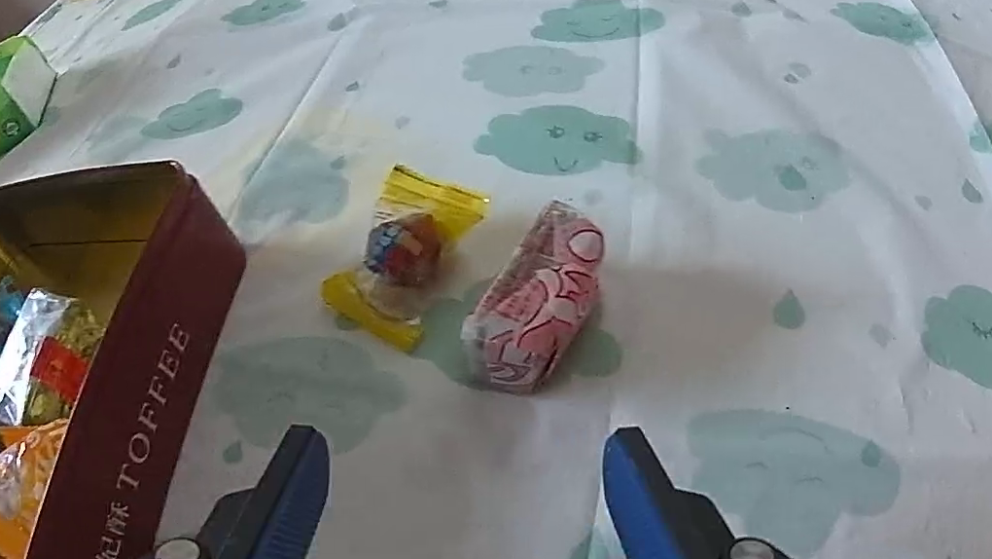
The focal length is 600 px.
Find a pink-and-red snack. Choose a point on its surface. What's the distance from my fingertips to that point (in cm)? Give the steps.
Where the fingertips would meet: pixel (466, 442), depth ≈ 12.9 cm
Pink-and-red snack: pixel (541, 300), depth ≈ 16.1 cm
Forward = object depth - fingertip depth = 16.1 - 12.9 = 3.2 cm
Right of the fingertips ≈ 2.0 cm
Down from the fingertips ≈ -3.0 cm
Straight-line distance = sqrt(forward^2 + right^2 + down^2) = sqrt(3.2^2 + 2.0^2 + (-3.0)^2) = 4.8 cm
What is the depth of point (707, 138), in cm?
22.8
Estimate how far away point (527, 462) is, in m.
0.167
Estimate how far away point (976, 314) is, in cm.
15.7
